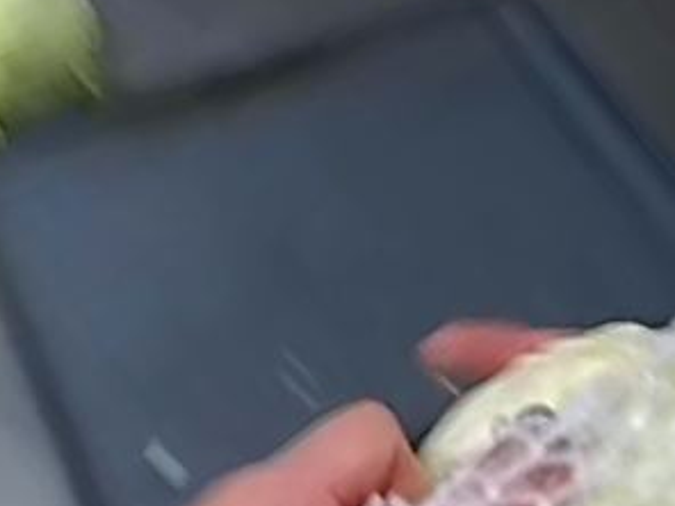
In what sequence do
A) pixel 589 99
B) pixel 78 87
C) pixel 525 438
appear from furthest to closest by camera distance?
pixel 78 87
pixel 589 99
pixel 525 438

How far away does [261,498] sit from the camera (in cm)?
28.1

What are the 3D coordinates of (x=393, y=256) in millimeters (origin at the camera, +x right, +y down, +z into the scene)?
(26, 2, 601)

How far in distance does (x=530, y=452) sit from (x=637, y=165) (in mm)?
398

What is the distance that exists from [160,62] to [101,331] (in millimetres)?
304

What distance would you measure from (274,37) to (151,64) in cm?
8.7

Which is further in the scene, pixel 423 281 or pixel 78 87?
pixel 78 87

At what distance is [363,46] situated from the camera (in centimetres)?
70.7

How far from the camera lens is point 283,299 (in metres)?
0.593

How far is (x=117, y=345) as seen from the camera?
1.918 ft

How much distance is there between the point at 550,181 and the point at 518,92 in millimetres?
68

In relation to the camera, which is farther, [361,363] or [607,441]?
[361,363]

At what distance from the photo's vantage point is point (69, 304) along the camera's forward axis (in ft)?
1.939

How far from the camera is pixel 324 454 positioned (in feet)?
0.967

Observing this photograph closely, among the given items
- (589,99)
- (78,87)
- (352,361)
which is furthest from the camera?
(78,87)

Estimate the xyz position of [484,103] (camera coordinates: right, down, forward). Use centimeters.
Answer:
(7.5, -7.7, 65.6)

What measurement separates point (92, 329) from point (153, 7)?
34.4cm

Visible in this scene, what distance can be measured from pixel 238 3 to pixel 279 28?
41 millimetres

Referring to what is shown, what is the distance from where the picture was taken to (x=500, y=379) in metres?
0.346

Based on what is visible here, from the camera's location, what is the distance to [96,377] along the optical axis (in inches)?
22.84

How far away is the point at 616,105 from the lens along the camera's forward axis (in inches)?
26.41

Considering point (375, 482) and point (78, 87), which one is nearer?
point (375, 482)

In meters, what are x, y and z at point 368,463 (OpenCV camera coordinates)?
(0.007, 0.049, 0.299)
